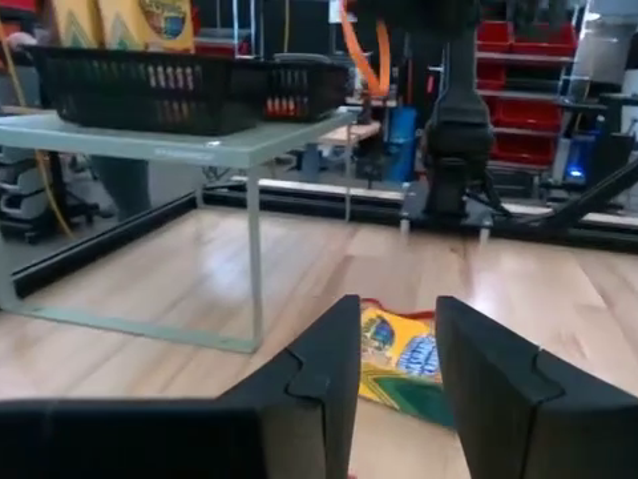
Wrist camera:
What distance separates the spot at (407,386) from the camera in centimeters? Answer: Along the camera's viewing axis, the spot at (407,386) is 26.5 cm out.
Using depth, how far is the spot at (16,164) from the spot at (398,222) in centimeters? Answer: The Euclidean distance from the spot at (16,164) to the spot at (398,222) measures 252.3 cm.
depth check: the spot at (165,136) beyond the spot at (16,164)? Yes or no? Answer: No.
Guess how far the spot at (398,222) is from the lens. In centimeters, please. Answer: In camera coordinates, the spot at (398,222) has a depth of 59.5 cm.
Determine the distance from the spot at (396,168) to the spot at (407,386). In centimeters, please. Answer: Measured in 3D, the distance from the spot at (396,168) to the spot at (407,386) is 328.3 cm.
Which is at less depth: the spot at (305,51) or the spot at (134,69)? Answer: Of the two, the spot at (305,51) and the spot at (134,69), the one nearest the camera is the spot at (134,69).
The spot at (396,168) is how far from the camera in centimeters? Answer: From the viewpoint of this photo, the spot at (396,168) is 342.8 cm away.
Based on this photo, what's the distance between the spot at (134,69) and the spot at (305,51) in centimeters? Answer: distance from the spot at (134,69) to the spot at (305,51) is roughly 365.1 cm
